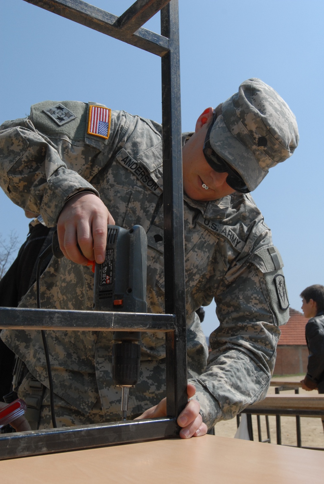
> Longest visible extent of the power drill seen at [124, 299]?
270 millimetres
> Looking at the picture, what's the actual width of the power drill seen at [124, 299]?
74 millimetres
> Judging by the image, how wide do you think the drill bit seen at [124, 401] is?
9 millimetres
